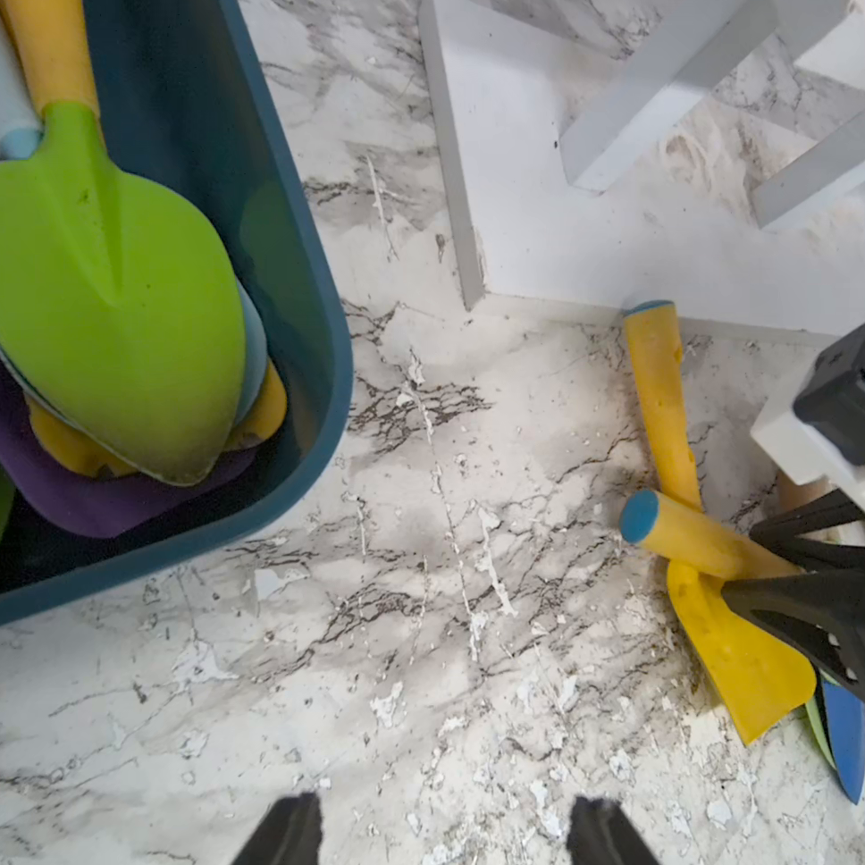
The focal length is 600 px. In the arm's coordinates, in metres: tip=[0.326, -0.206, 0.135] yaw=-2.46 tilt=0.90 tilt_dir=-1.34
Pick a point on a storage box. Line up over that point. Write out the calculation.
Storage box: at (298, 222)
Going straight down, the gripper lands at: (262, 758)
Gap right in the image ≈ -0.019 m (measured parallel to the ground, though from here the point appears right of the landing spot)
Gap up in the image ≈ 0.137 m
Image right, in the arm's axes = (cos(yaw), sin(yaw)) = (cos(-2.46), sin(-2.46)) = (-0.777, -0.630)
Image up, in the arm's axes = (-sin(yaw), cos(yaw)) = (0.630, -0.777)
Move = gap right × image right + gap up × image up = -0.019 × (-0.777, -0.630) + 0.137 × (0.630, -0.777) = (0.101, -0.094) m
Goal = tip + move = (0.326, -0.206) + (0.101, -0.094) = (0.427, -0.300) m
Distance to move = √(0.101² + (-0.094)²) = 0.138 m
Lined up before moving (within 0.02 m)? 0.138 ≥ 0.02, so no
